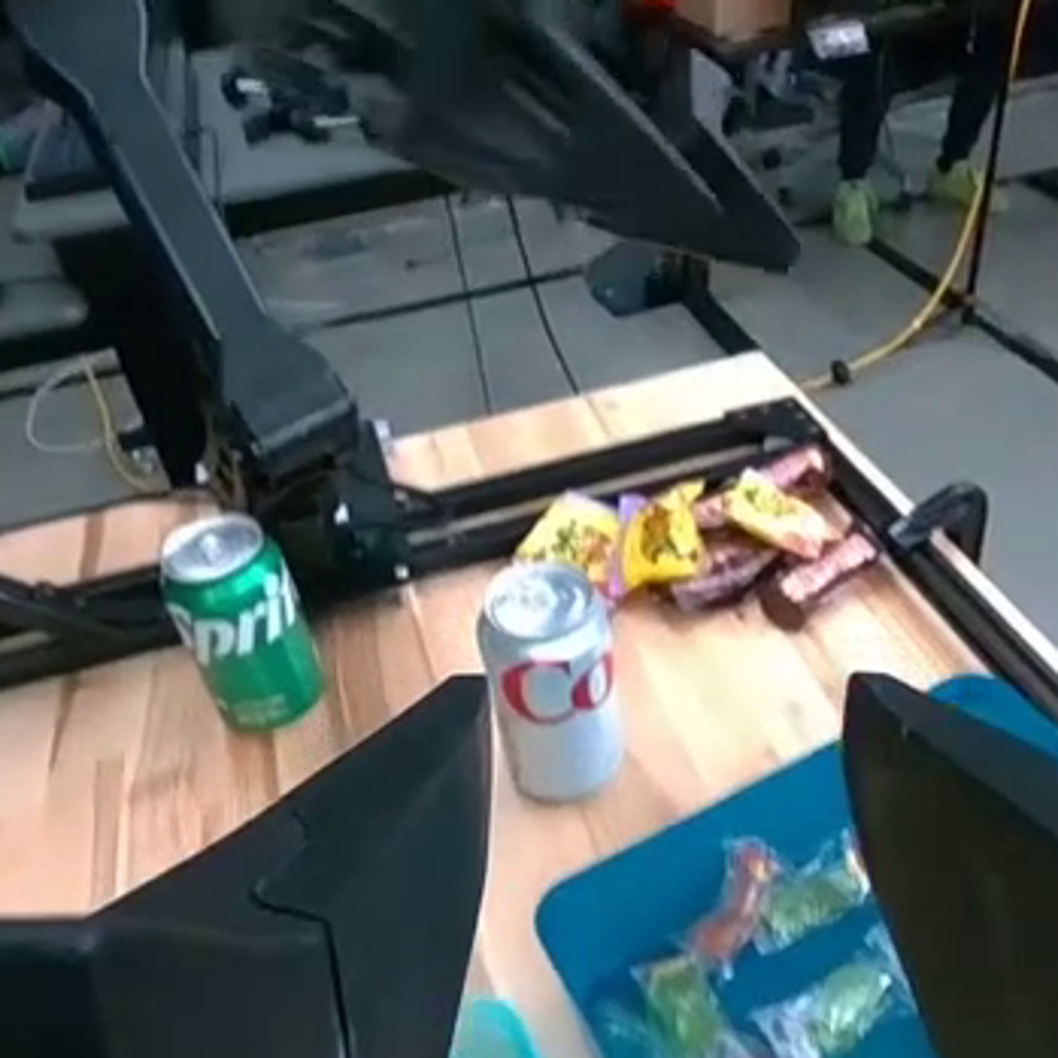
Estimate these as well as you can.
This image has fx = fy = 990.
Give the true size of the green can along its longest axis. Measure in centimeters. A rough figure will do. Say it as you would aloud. thirteen centimetres
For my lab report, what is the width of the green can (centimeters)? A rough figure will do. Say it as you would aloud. six centimetres
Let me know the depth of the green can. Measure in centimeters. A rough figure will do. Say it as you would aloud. fifty-two centimetres
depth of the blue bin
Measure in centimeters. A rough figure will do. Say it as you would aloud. forty-four centimetres
